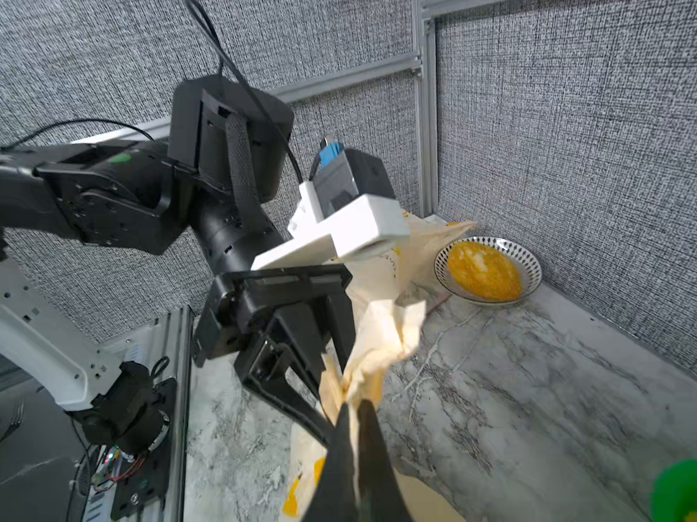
In this photo, of the patterned bowl at (485, 271) and the surface at (35, 153), the one closer to the camera is the surface at (35, 153).
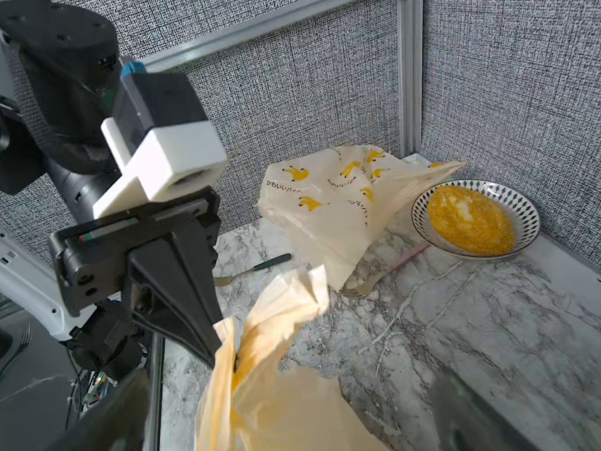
In this photo, of the surface at (437, 264) and the surface at (105, 175), the one closer to the camera is the surface at (105, 175).
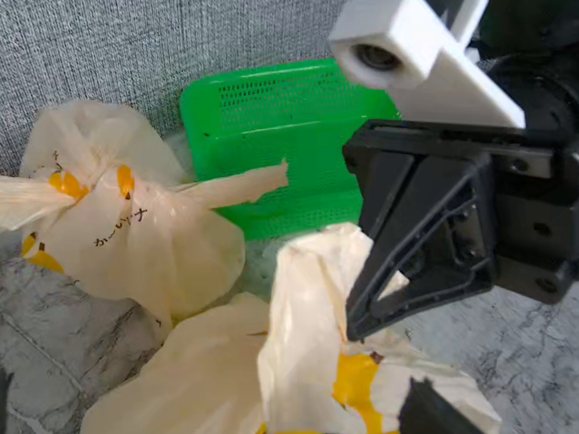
In this photo, of the surface at (515, 39) and the surface at (316, 3), the one closer to the camera is the surface at (515, 39).
